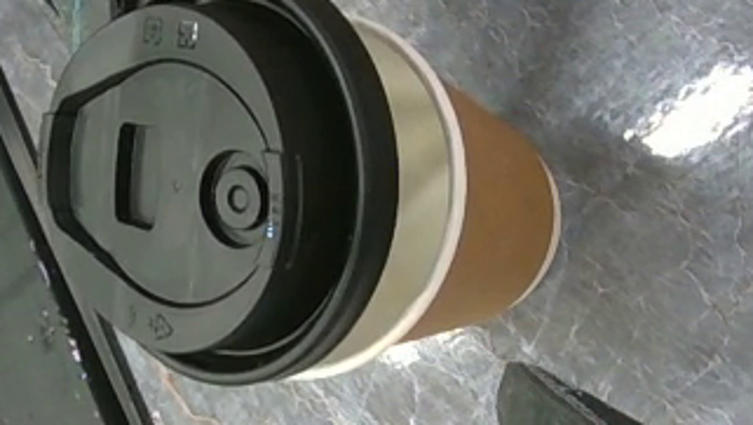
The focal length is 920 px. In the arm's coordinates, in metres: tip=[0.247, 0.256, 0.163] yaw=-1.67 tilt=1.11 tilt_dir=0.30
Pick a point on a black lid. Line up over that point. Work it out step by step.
Black lid: at (219, 130)
Where the gripper would land: (571, 375)
Error right in the picture ≈ -0.015 m
Error up in the picture ≈ 0.048 m
Picture right, in the arm's axes = (cos(yaw), sin(yaw)) = (cos(-1.67), sin(-1.67)) = (-0.099, -0.995)
Picture up, in the arm's axes = (-sin(yaw), cos(yaw)) = (0.995, -0.099)
Move = error right × picture right + error up × picture up = -0.015 × (-0.099, -0.995) + 0.048 × (0.995, -0.099) = (0.049, 0.010) m
Goal = tip + move = (0.247, 0.256) + (0.049, 0.010) = (0.296, 0.266) m
Distance to move = √(0.049² + 0.010²) = 0.050 m
Lined up before moving (within 0.02 m)? 0.050 ≥ 0.02, so no
